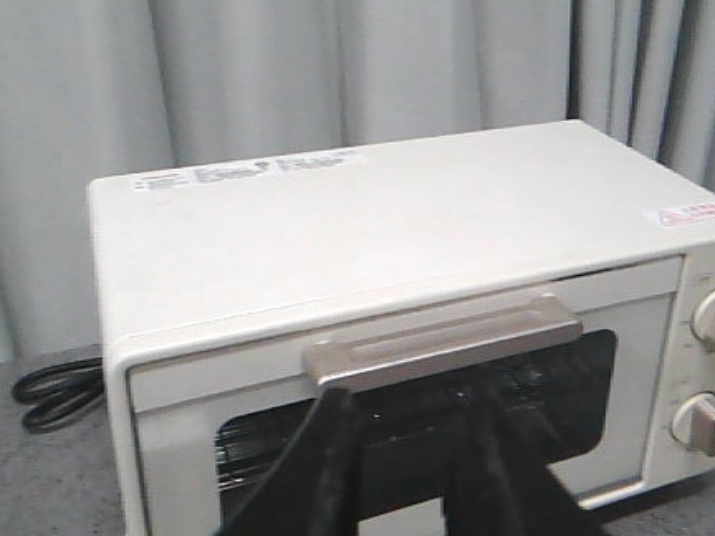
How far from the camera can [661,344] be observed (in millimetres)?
454

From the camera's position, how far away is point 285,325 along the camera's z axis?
14.26 inches

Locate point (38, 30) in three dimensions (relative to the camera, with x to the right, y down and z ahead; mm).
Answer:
(-231, -173, 603)

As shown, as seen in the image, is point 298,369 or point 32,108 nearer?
point 298,369

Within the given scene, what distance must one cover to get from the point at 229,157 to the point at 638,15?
0.419m

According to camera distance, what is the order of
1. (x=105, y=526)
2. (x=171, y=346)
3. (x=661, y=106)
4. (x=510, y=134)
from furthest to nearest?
(x=661, y=106)
(x=510, y=134)
(x=105, y=526)
(x=171, y=346)

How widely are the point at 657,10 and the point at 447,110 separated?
259 millimetres

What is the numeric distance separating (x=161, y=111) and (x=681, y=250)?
0.409 meters

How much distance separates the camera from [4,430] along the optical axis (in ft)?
2.014

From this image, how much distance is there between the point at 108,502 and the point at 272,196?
23.1 centimetres

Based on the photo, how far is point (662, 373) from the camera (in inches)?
18.20

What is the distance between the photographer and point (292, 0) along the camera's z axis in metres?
0.638

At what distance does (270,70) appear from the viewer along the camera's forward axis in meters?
0.643

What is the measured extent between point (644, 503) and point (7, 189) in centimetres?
52.0

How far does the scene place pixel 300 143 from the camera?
0.693 m

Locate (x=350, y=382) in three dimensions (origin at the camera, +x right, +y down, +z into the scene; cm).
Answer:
(-0.3, 4.9, 35.6)

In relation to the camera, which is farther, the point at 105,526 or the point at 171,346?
the point at 105,526

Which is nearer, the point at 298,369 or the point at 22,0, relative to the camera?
the point at 298,369

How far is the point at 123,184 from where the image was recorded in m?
0.495

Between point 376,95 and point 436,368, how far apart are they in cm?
39.6

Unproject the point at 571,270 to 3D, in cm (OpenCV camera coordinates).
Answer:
(10.8, 0.1, 40.6)

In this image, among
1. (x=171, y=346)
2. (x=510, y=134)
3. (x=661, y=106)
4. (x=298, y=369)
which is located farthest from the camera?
(x=661, y=106)

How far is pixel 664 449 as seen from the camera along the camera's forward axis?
1.606ft
